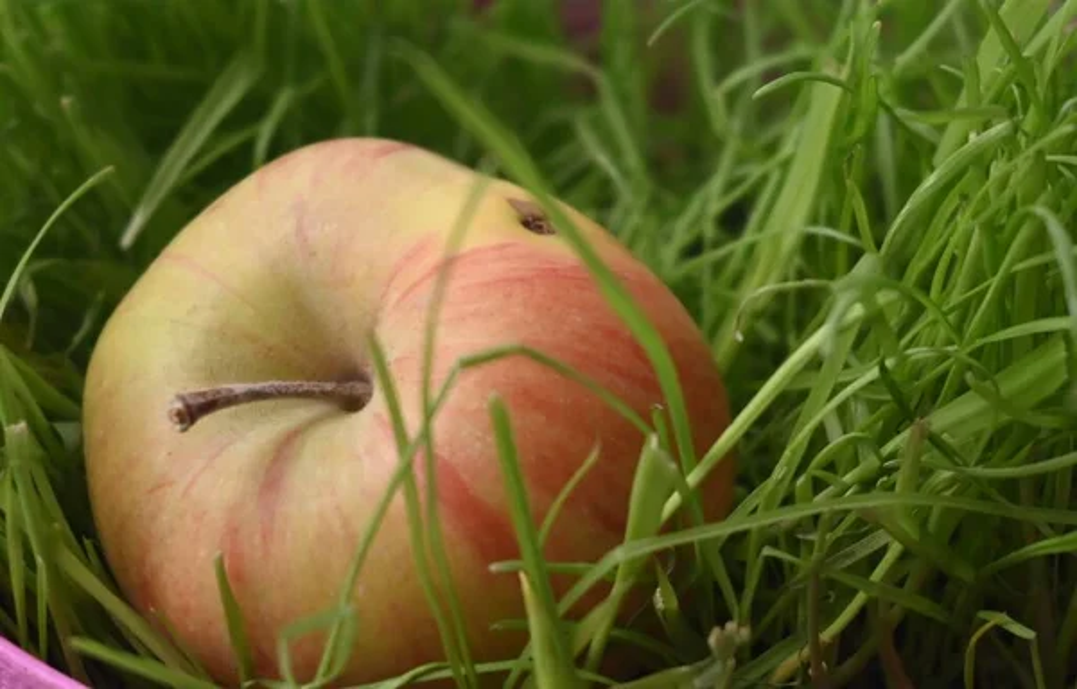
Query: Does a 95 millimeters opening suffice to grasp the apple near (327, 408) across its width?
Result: yes
